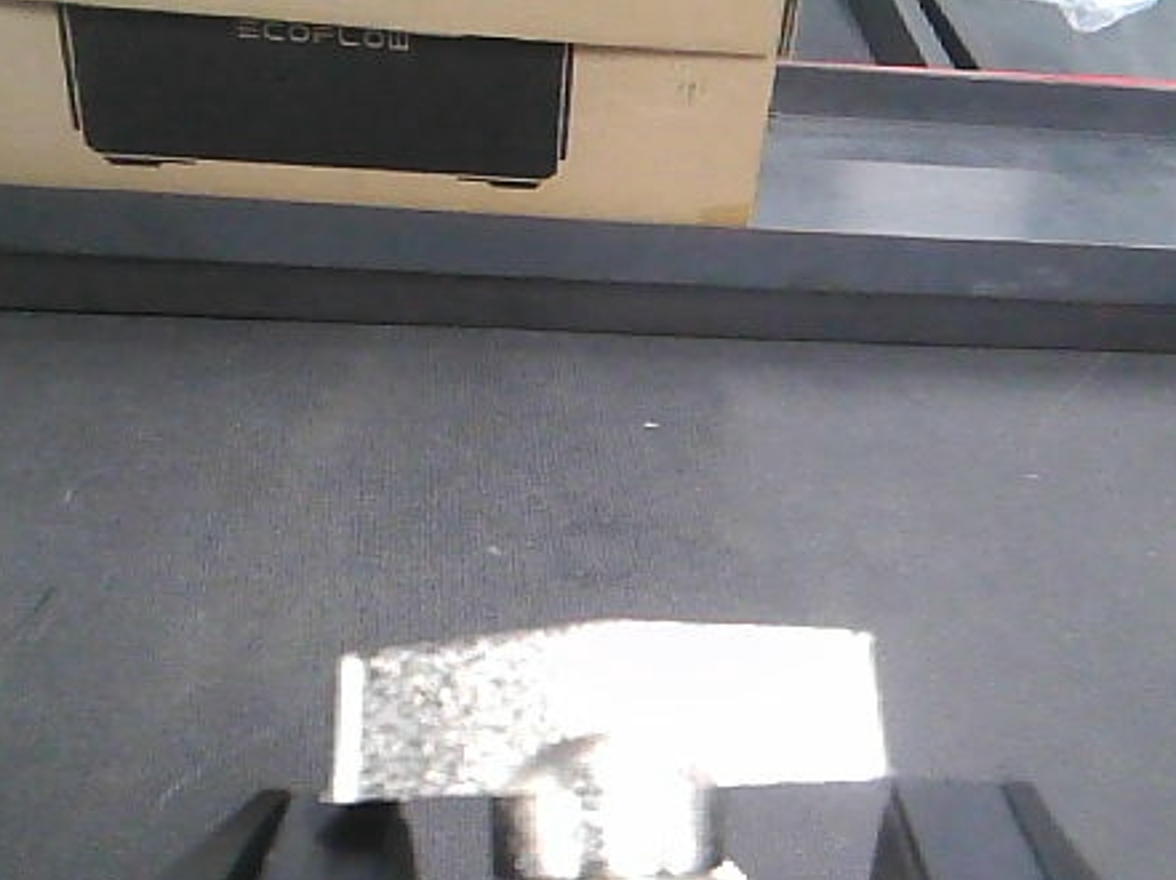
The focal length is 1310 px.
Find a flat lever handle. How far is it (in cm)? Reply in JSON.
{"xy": [606, 689], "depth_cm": 10.5}
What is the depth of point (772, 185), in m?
0.826
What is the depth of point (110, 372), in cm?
69.9
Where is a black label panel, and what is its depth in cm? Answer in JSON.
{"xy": [305, 36], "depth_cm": 65.8}
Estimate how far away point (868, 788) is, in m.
0.538
